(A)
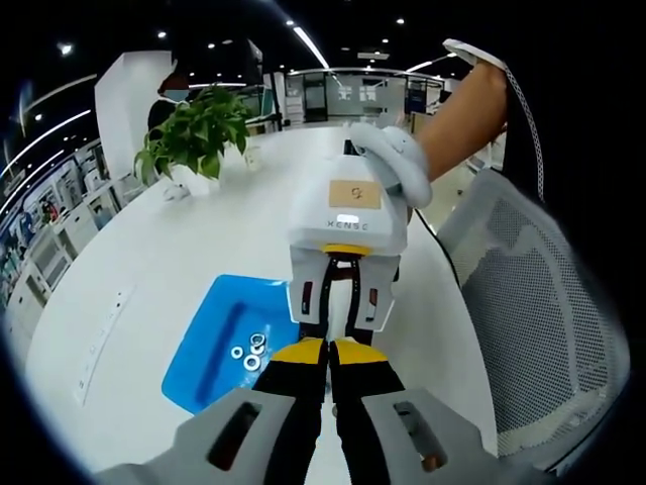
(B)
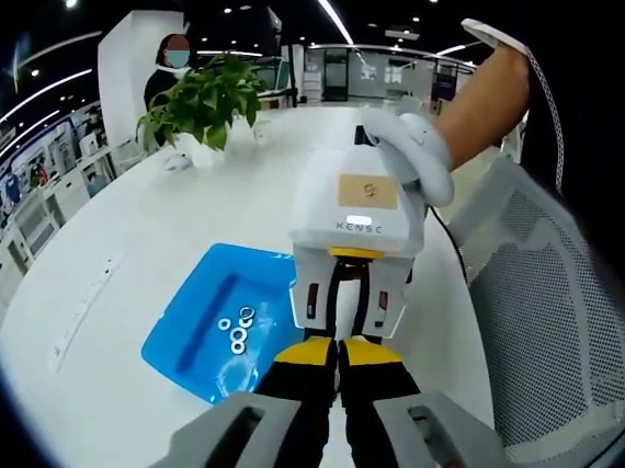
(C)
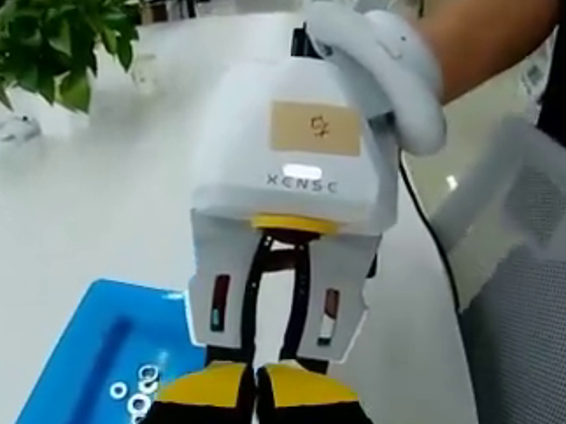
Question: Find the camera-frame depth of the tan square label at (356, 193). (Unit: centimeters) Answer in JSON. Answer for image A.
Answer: {"estimate_cm": 10.7}

